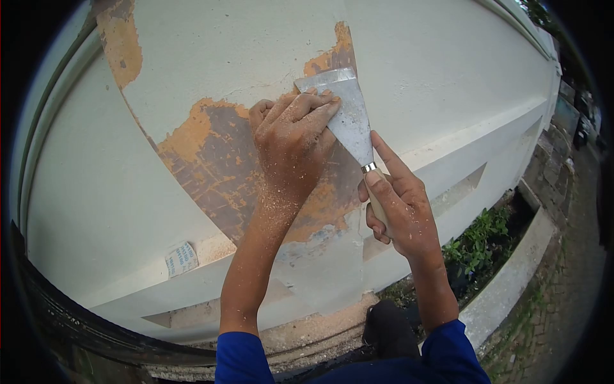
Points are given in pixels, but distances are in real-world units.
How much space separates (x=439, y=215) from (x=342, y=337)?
0.908 m

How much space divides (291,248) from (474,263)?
1.874 m

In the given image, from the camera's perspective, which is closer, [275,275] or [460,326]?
[460,326]

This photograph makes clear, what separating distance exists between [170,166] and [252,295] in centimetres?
21.3

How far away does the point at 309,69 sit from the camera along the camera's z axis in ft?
0.616

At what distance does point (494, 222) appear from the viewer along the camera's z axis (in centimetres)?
172.1

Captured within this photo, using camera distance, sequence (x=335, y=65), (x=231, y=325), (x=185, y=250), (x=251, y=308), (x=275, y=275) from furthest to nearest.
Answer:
(x=275, y=275) → (x=185, y=250) → (x=251, y=308) → (x=231, y=325) → (x=335, y=65)

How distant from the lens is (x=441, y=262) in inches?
7.09

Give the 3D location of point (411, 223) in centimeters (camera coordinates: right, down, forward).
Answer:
(9.2, 2.1, 16.6)

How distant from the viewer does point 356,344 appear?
971 millimetres

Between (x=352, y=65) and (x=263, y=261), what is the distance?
273mm

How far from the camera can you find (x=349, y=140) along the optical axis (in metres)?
0.202

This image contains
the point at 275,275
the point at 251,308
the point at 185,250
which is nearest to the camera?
the point at 251,308

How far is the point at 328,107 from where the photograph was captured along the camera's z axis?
0.178m

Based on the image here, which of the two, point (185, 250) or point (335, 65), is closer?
point (335, 65)

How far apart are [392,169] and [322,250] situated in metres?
0.330

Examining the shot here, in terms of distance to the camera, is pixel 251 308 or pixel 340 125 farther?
pixel 251 308

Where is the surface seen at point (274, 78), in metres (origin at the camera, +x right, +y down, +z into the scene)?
(-0.041, -0.133, 0.183)

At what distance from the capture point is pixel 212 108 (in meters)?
0.178

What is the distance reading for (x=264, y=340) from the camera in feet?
3.408

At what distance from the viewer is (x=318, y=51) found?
0.175 meters

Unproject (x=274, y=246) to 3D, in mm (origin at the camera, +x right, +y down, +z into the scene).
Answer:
(-47, 56, 234)

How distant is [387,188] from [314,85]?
138mm
